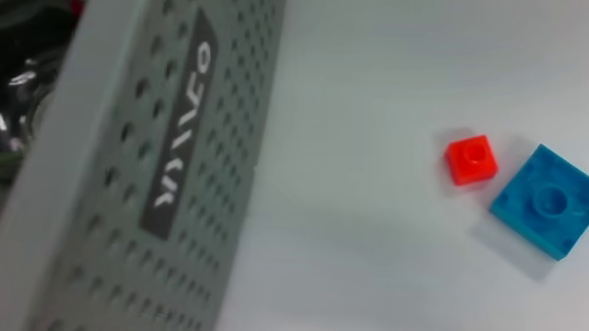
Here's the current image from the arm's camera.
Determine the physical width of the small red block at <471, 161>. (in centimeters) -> 1.7 centimeters
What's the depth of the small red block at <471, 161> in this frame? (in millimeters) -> 250 millimeters
